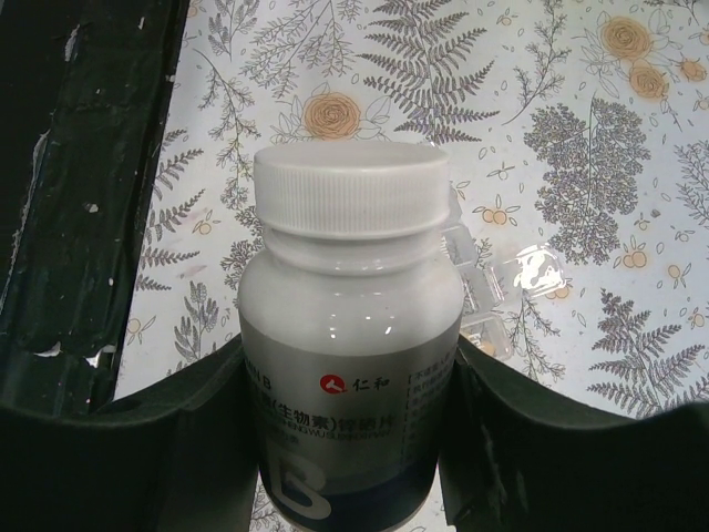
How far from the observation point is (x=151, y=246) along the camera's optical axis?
27.4 centimetres

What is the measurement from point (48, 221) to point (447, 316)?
29.2cm

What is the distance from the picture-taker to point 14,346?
0.257m

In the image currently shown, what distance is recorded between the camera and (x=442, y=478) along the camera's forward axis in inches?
4.79

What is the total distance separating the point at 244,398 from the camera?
0.343 ft

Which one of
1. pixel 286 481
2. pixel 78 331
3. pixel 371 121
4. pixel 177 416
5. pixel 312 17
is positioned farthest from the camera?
pixel 312 17

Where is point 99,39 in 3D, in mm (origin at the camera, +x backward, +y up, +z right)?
(-314, 169, -187)

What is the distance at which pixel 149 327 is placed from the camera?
26.1cm

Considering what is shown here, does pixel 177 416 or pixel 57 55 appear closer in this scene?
pixel 177 416

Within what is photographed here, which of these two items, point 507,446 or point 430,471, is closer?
point 507,446

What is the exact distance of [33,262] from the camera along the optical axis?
27.0 centimetres

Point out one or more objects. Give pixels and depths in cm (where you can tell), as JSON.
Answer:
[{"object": "clear containers", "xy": [490, 302]}, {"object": "white pill bottle", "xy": [349, 333], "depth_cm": 7.8}]

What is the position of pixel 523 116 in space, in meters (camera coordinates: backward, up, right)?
(-0.309, 0.110, 0.120)

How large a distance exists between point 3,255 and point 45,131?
8.9cm

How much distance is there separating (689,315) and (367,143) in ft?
0.932

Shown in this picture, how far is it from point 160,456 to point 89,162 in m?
0.291

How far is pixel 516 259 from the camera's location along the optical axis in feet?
0.924

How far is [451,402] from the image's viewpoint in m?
0.109
